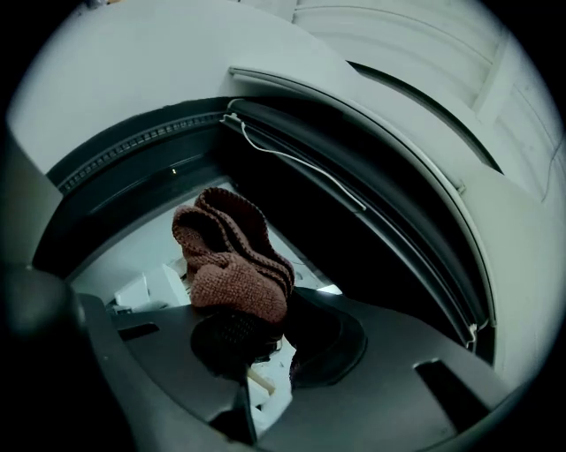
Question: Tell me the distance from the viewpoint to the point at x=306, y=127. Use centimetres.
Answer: 20.1cm.

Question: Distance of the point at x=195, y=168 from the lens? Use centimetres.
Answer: 27.3cm.

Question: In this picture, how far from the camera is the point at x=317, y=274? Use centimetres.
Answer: 33.6cm.

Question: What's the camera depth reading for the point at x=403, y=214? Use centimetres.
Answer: 13.8cm.

